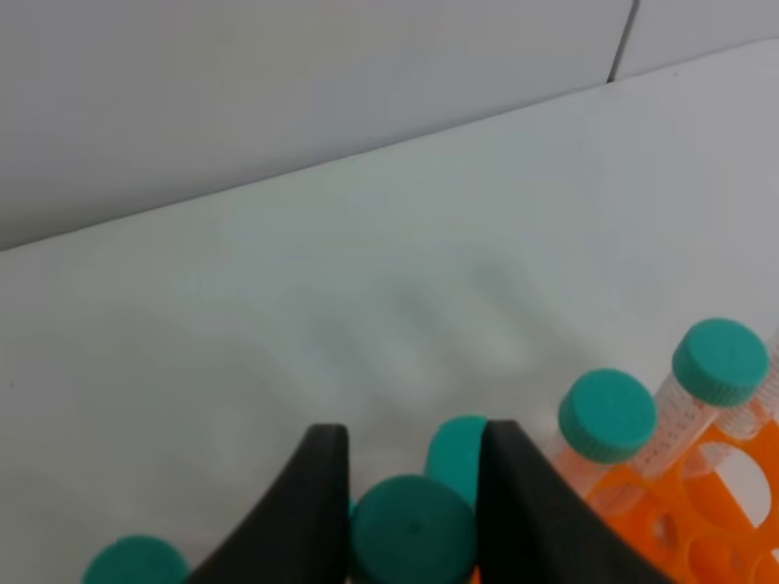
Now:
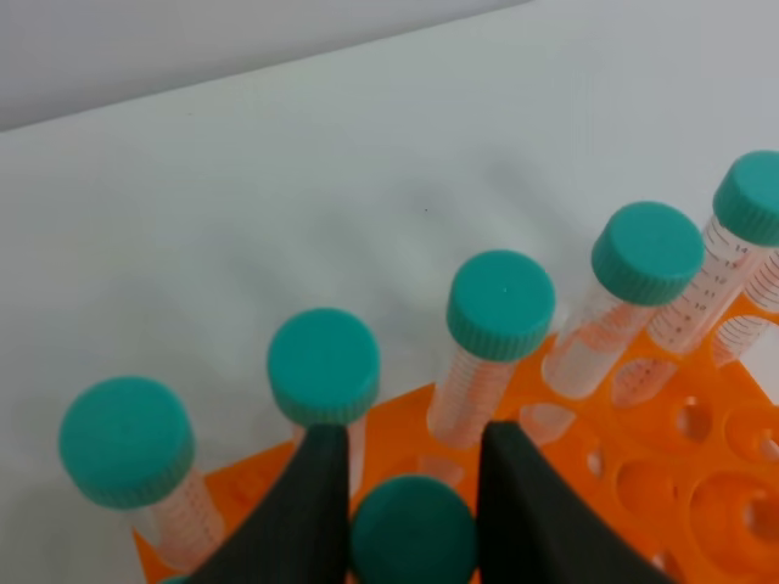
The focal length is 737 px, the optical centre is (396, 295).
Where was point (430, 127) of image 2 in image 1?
[424, 233]
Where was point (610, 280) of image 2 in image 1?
[573, 438]
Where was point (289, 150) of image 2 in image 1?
[290, 255]
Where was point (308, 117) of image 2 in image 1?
[309, 222]
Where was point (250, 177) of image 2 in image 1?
[252, 281]
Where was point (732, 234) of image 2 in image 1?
[688, 392]
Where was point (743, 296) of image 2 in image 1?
[713, 425]
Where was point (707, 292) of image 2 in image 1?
[671, 434]
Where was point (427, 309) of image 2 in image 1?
[416, 416]
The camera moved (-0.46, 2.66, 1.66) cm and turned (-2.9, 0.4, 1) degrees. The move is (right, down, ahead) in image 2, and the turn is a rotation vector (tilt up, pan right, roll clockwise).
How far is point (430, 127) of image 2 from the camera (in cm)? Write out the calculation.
Match in image 1: (424, 233)
Lens distortion: small
With the camera's turn undone = (424, 233) rotated by (2.9, -0.4, -1) degrees = (418, 195)
Parallax in y = 195 - 127 = 68 px
Pixels from centre = 195 - 295 = -100 px
Depth = (focal length * move down - pixels from centre * move ahead) / parallax = (737 * 2.66 - (-100) * 1.66) / 68 = (1960.42 - (-166)) / 68 = 2126.42 / 68 = 31.3 cm
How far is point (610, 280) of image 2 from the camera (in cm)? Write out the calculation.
Match in image 1: (573, 438)
Lens distortion: small
With the camera's turn undone = (573, 438) rotated by (2.9, -0.4, -1) degrees = (568, 396)
Parallax in y = 396 - 280 = 116 px
Pixels from centre = 396 - 295 = 101 px
Depth = (focal length * move down - pixels from centre * move ahead) / parallax = (737 * 2.66 - 101 * 1.66) / 116 = (1960.42 - 167.66) / 116 = 1792.76 / 116 = 15.5 cm
